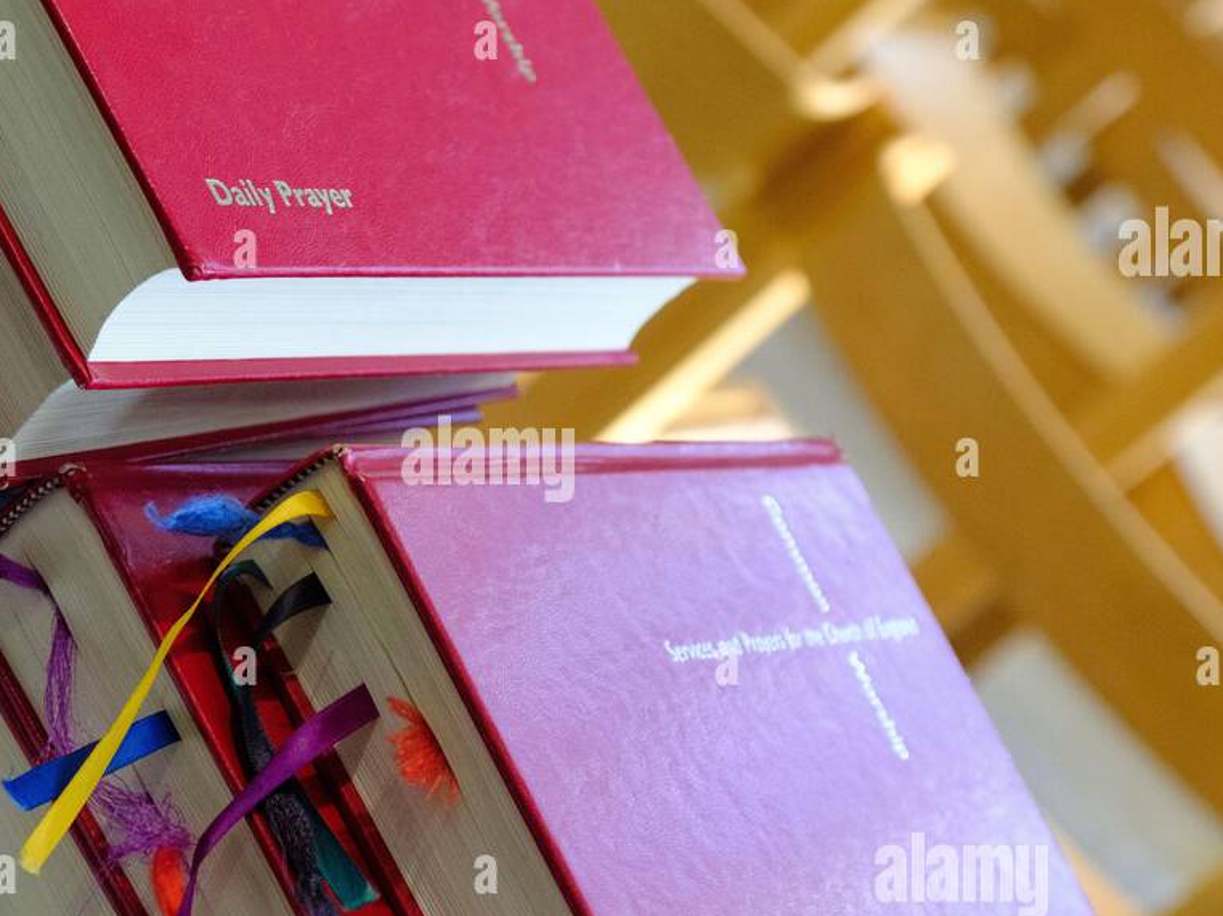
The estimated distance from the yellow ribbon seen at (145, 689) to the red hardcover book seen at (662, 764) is 0.154 m.
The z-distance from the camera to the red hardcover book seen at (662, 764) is 0.888 m.
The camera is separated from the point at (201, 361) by 0.876 m.
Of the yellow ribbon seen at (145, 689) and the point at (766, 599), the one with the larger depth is the point at (766, 599).
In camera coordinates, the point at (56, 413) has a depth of 0.866 m.
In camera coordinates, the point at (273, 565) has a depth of 0.879 m.
